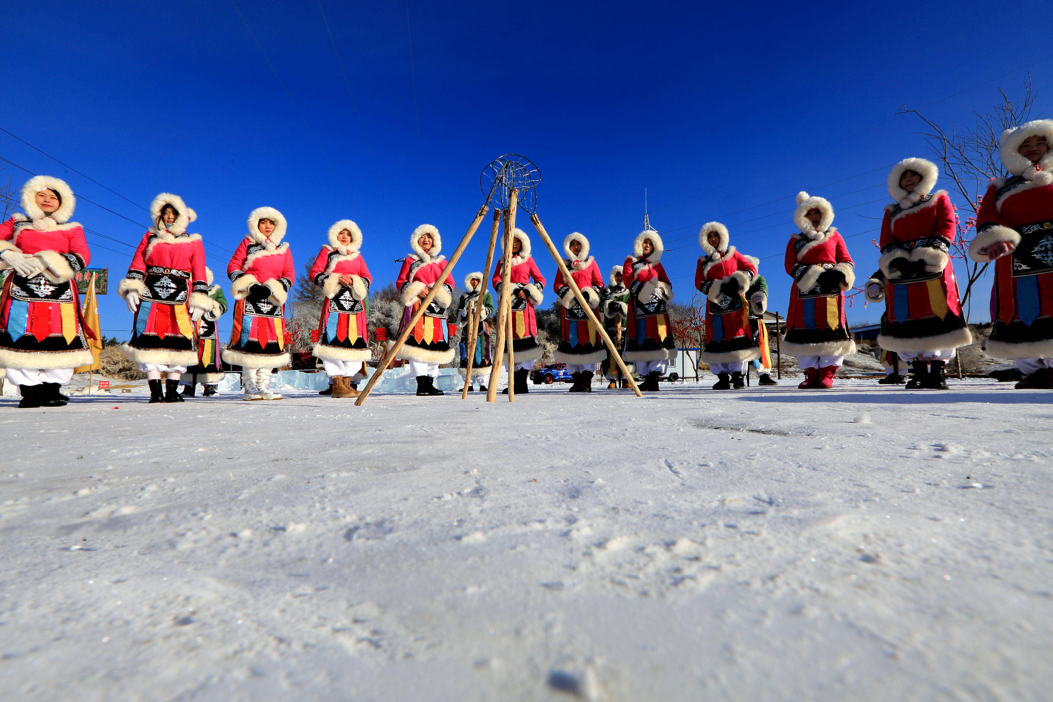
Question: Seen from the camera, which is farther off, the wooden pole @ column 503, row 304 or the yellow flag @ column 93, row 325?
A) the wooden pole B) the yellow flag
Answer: B

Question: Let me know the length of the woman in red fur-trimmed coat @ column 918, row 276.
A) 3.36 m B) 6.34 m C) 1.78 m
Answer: C

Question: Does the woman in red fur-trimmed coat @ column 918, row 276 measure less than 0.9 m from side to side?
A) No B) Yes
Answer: B

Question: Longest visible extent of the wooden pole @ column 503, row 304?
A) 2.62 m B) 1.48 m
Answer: B

